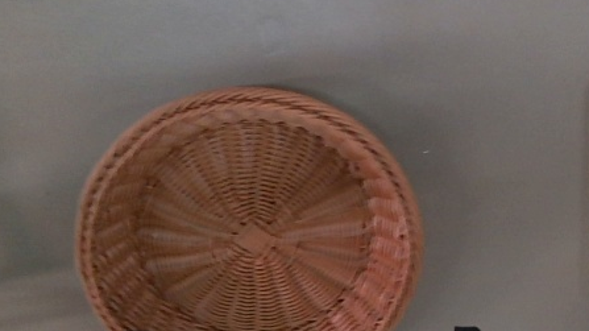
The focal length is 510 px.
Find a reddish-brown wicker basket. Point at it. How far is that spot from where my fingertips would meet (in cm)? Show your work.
Where the fingertips would meet: at (299, 312), depth ~ 16.3 cm
Reddish-brown wicker basket: at (249, 232), depth ~ 48.7 cm
Forward = object depth - fingertip depth = 48.7 - 16.3 = 32.4 cm
Right of the fingertips ~ -7.1 cm
Down from the fingertips ~ 2.7 cm
Straight-line distance = sqrt(forward**2 + right**2 + down**2) = sqrt(32.4**2 + (-7.1)**2 + 2.7**2) = 33.3 cm
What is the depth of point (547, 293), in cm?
54.8
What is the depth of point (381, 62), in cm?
46.8
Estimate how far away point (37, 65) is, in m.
0.446
